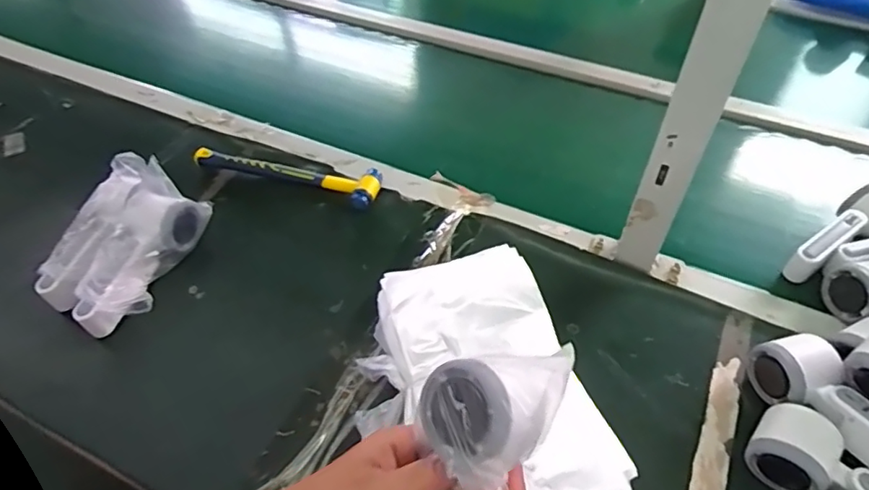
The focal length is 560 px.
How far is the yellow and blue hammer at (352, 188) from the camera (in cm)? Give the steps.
Edge pixels: (196, 163), (381, 186)
Actual size across the line of sight ≈ 23.6 cm
Apparent size = √((381 − 196)² + (186 − 163)²) = 186 px
Depth = focal length × actual size ÷ apparent size = 560 × 23.6 ÷ 186 = 71.1 cm
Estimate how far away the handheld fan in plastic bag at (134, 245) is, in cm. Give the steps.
Edge pixels: (158, 161), (55, 309)
Actual size across the line of sight ≈ 19.4 cm
Apparent size = √((158 − 55)² + (309 − 161)²) = 180 px
Depth = focal length × actual size ÷ apparent size = 560 × 19.4 ÷ 180 = 60.4 cm
